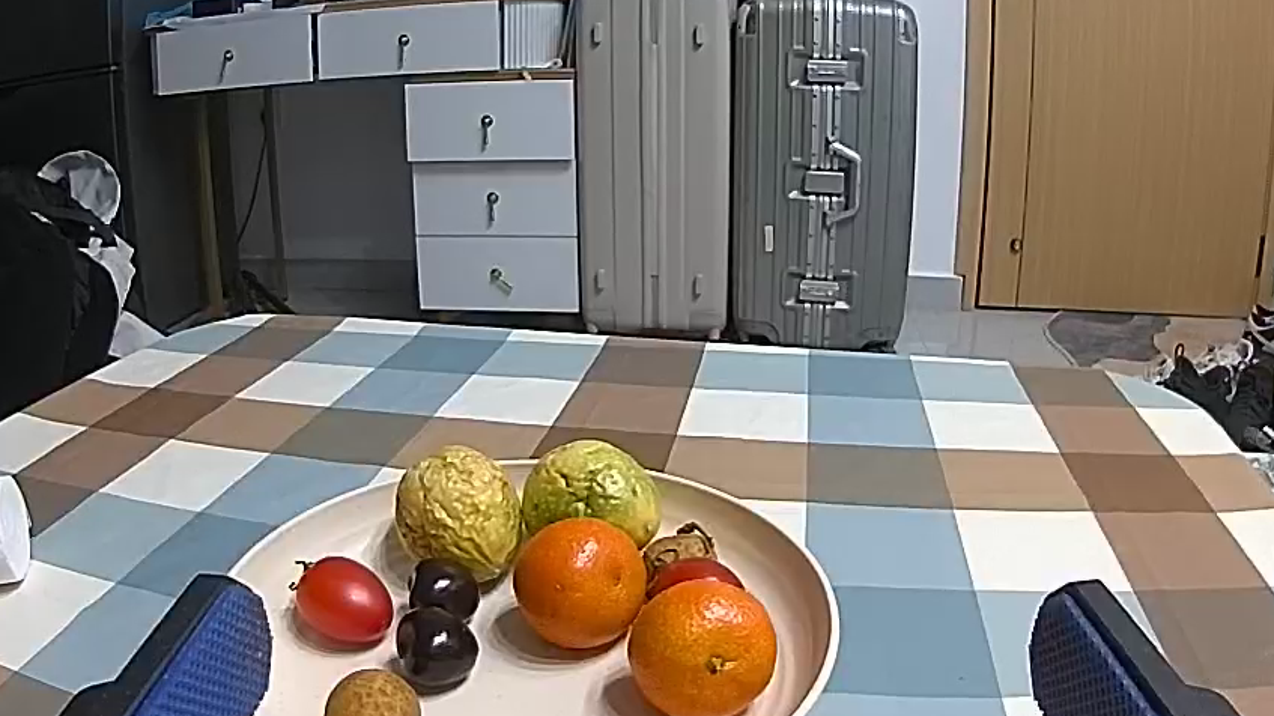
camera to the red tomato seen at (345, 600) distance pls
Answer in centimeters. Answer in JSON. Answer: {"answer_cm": 27.8}
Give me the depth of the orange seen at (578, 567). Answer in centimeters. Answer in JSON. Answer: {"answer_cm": 27.7}
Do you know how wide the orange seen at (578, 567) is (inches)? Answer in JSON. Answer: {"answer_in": 1.6}
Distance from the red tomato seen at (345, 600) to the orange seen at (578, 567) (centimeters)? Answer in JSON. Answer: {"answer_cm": 7.7}
